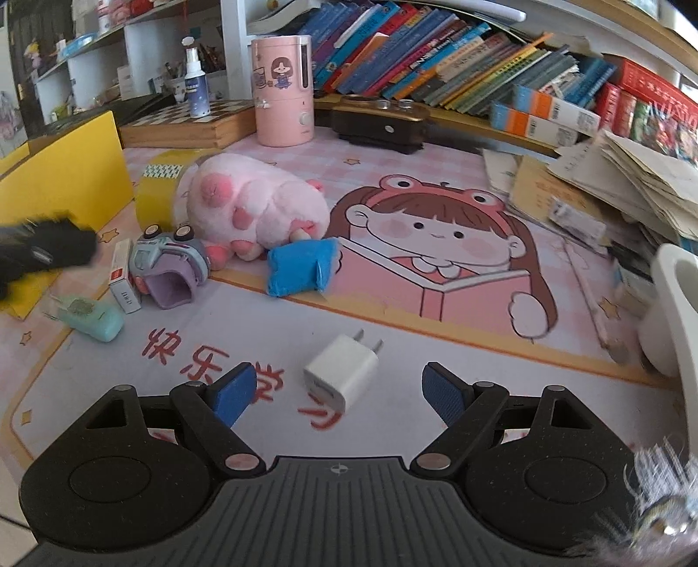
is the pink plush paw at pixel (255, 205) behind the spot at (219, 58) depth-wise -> no
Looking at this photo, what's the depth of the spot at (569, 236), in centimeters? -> approximately 27 centimeters
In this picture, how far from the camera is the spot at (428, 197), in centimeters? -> approximately 32 centimeters
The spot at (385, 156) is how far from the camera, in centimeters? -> approximately 39 centimeters
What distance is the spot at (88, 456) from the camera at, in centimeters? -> approximately 5 centimeters
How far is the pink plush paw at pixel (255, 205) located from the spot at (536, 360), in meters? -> approximately 0.21 meters
